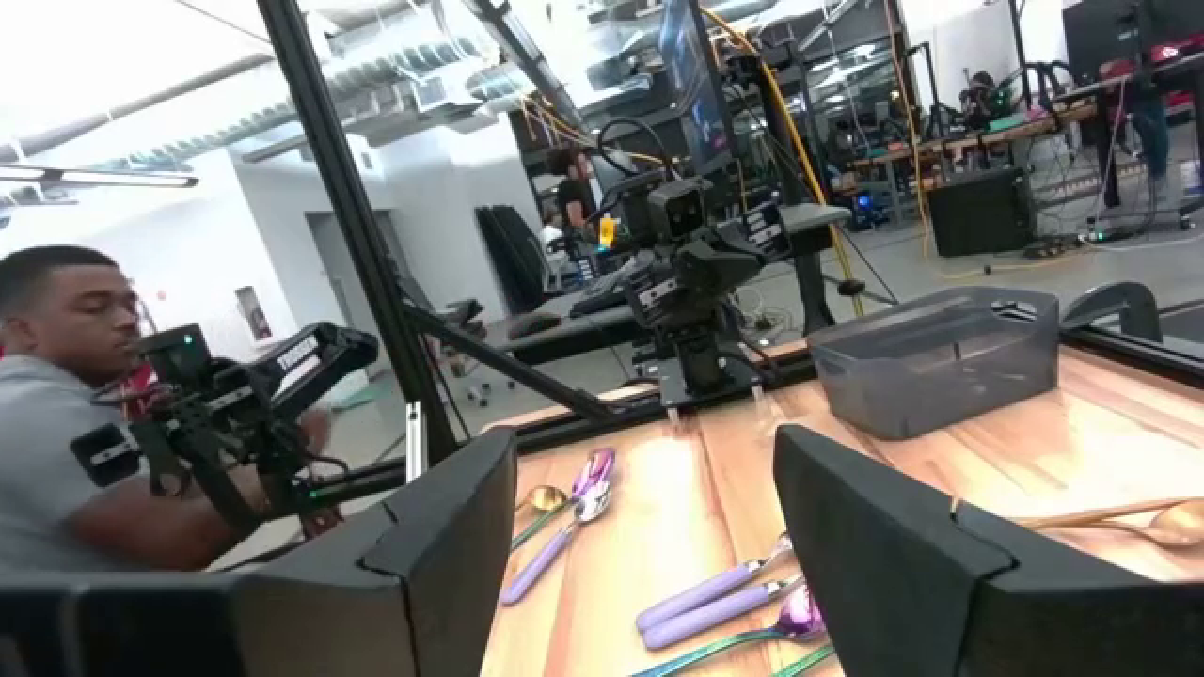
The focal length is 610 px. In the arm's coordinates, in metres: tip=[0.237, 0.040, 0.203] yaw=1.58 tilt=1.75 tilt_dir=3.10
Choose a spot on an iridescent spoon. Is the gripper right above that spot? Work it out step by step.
Iridescent spoon: at (800, 621)
Going straight down, the gripper lands: below the picture
Error right in the picture ≈ 0.053 m
Error up in the picture ≈ 0.216 m
Picture right, in the arm's axes = (cos(yaw), sin(yaw)) = (cos(1.58), sin(1.58)) = (-0.009, 1.000)
Picture up, in the arm's axes = (-sin(yaw), cos(yaw)) = (-1.000, -0.009)
Move = error right × picture right + error up × picture up = 0.053 × (-0.009, 1.000) + 0.216 × (-1.000, -0.009) = (-0.216, 0.051) m
Goal = tip + move = (0.237, 0.040) + (-0.216, 0.051) = (0.021, 0.091) m
Distance to move = √((-0.216)² + 0.051²) = 0.222 m
Lined up (within 0.02 m)? 0.222 ≥ 0.02, so no
